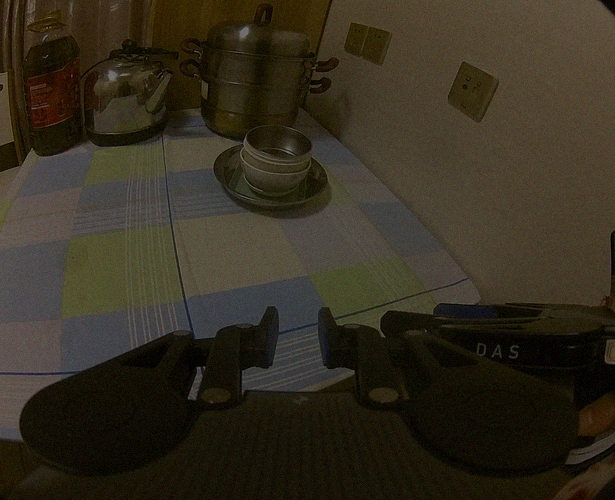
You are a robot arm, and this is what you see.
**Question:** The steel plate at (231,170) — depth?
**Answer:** 0.525 m

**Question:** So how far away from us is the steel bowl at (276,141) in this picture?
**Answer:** 0.507 m

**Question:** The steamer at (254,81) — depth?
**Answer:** 0.552 m

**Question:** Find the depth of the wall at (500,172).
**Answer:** 0.390 m

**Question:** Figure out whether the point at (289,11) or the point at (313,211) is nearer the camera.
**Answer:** The point at (313,211)

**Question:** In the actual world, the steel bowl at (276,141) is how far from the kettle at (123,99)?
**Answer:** 0.382 m

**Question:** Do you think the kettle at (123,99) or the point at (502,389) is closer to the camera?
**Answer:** The point at (502,389)

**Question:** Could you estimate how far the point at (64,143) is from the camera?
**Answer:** 0.485 m

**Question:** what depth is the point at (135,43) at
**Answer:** 0.466 m

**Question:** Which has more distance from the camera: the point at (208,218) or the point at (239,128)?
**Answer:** The point at (239,128)

